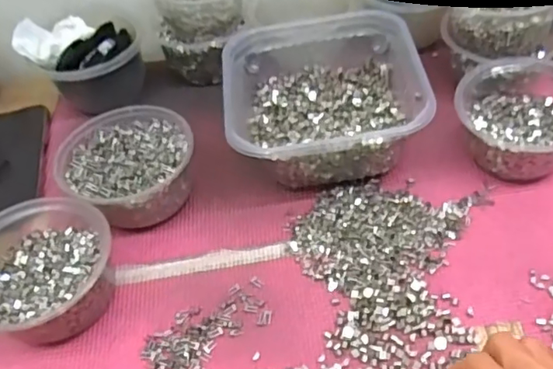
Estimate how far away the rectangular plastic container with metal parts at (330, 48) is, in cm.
51.5
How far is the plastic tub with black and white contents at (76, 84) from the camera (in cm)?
57.6
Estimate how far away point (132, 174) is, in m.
0.468
